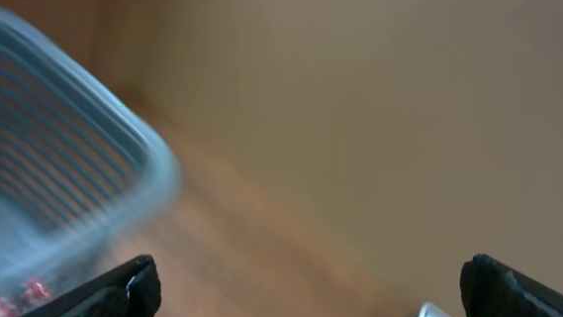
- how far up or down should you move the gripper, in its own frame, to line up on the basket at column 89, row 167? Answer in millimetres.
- 91 mm down
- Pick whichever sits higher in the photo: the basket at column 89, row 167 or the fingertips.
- the basket at column 89, row 167
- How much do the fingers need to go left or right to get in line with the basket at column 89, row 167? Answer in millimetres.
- 251 mm to the left
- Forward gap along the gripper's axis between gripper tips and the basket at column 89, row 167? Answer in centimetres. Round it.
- roughly 24 cm
